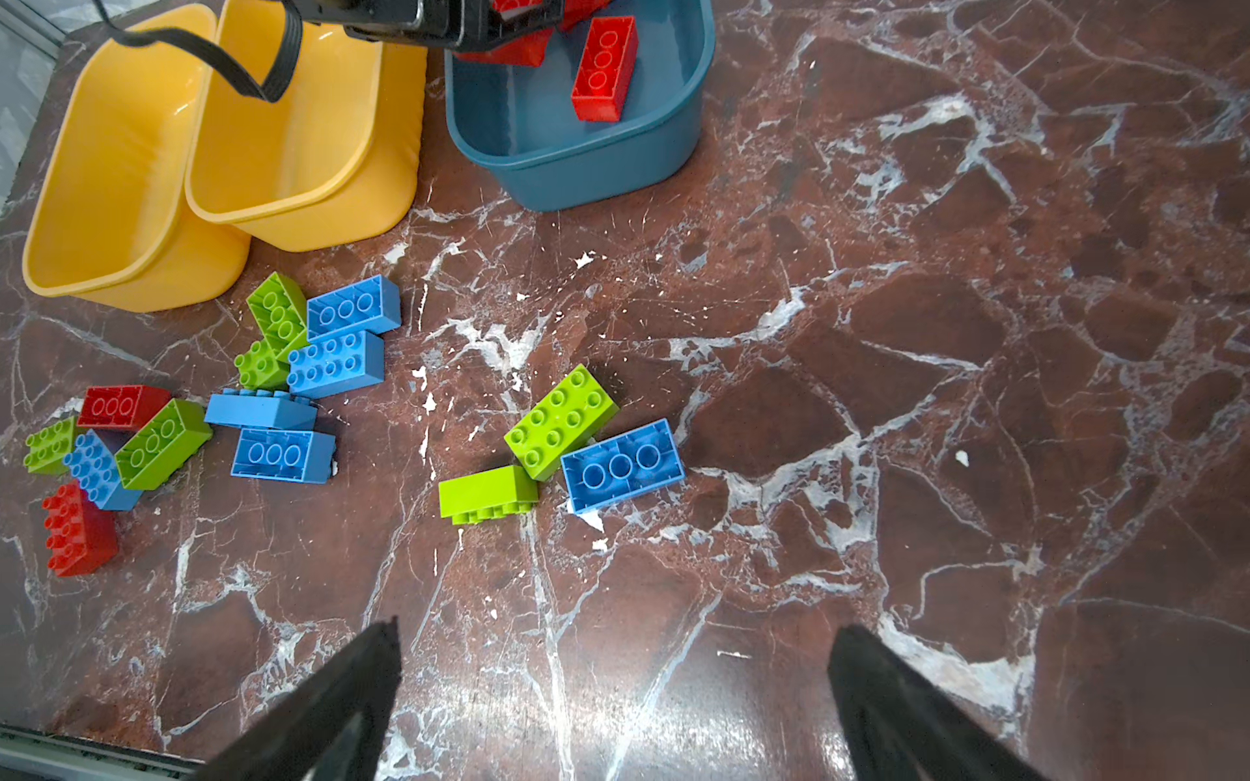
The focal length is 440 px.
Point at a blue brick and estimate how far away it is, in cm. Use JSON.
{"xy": [627, 465], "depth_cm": 25.0}
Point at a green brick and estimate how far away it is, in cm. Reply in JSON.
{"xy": [579, 408], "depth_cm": 25.9}
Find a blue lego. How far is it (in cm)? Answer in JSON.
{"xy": [288, 457], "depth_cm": 30.2}
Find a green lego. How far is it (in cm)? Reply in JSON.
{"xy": [501, 492], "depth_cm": 24.7}
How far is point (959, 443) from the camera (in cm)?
22.6
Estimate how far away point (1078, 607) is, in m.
0.200
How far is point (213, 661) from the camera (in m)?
0.303
